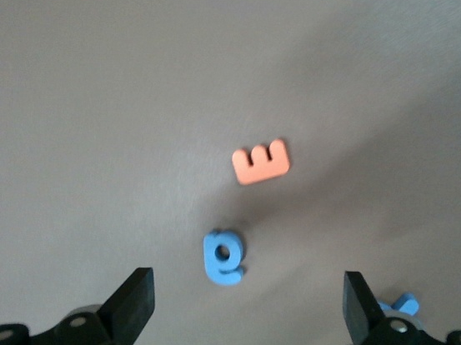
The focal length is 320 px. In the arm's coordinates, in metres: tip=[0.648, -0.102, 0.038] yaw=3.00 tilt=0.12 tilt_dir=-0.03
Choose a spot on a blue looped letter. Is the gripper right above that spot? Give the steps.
Blue looped letter: pixel (222, 269)
Spot straight below the gripper: (261, 254)
Offset right in the image ≈ -0.024 m
Offset up in the image ≈ -0.008 m
Image right, in the arm's axes = (cos(yaw), sin(yaw)) = (cos(3.00), sin(3.00)) = (-0.990, 0.141)
Image up, in the arm's axes = (-sin(yaw), cos(yaw)) = (-0.141, -0.990)
Move = offset right · image right + offset up · image up = -0.024 · (-0.990, 0.141) + (-0.008) · (-0.141, -0.990) = (0.025, 0.005) m
New position = tip + move = (0.648, -0.102) + (0.025, 0.005) = (0.673, -0.097) m
Length of the move = √(0.025² + 0.005²) = 0.025 m
Lined up (within 0.02 m)? 0.025 ≥ 0.02, so no
